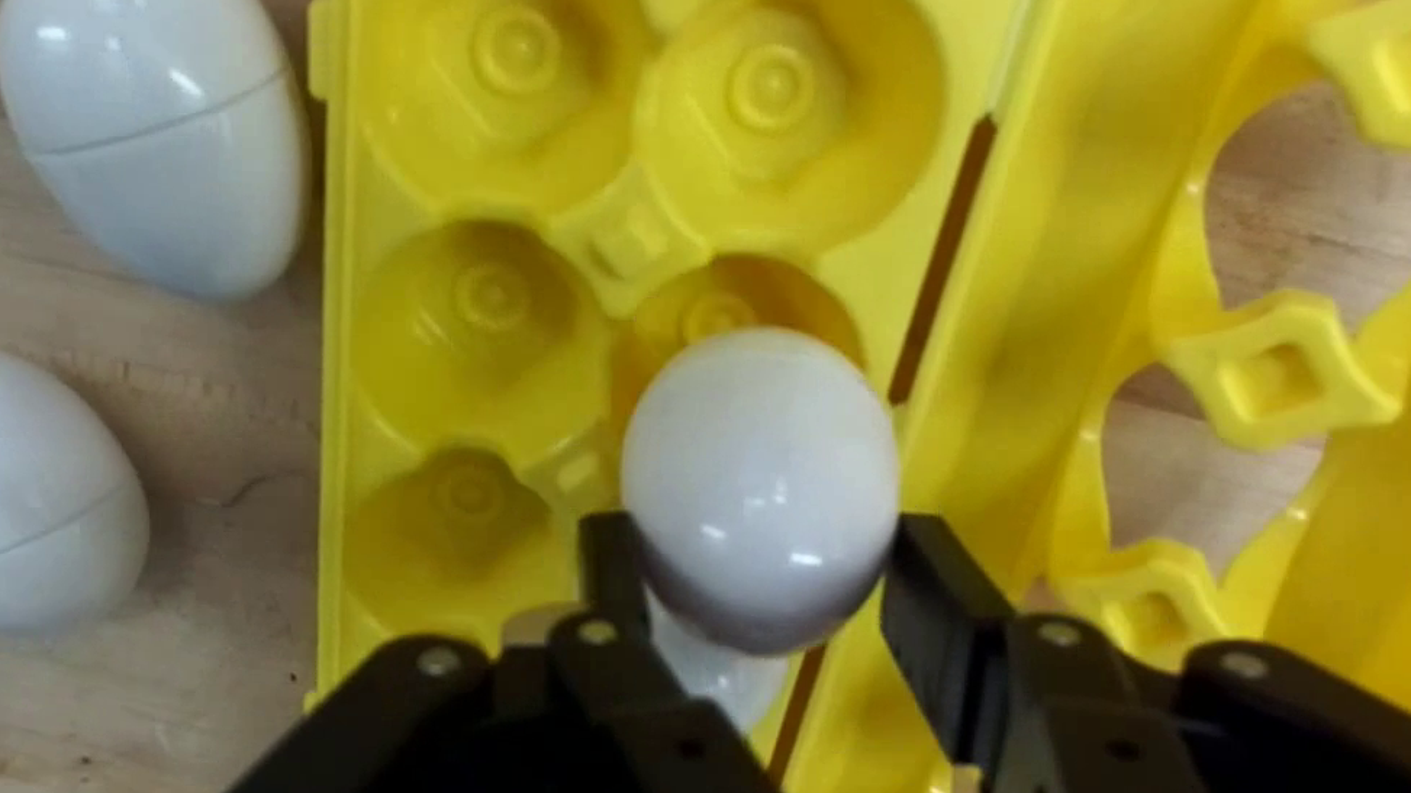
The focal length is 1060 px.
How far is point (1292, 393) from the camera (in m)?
0.169
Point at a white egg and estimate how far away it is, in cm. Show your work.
Location: (764, 479)
Endpoints: (634, 414), (860, 605)
Apparent size = sqrt((860 - 634)^2 + (605 - 414)^2) = 296 px
True size ≈ 4.6 cm
Distance = focal length * true size / apparent size = 1060 * 4.6 / 296 = 16.5 cm
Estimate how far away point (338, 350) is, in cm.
19.1
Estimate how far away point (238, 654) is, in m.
0.271
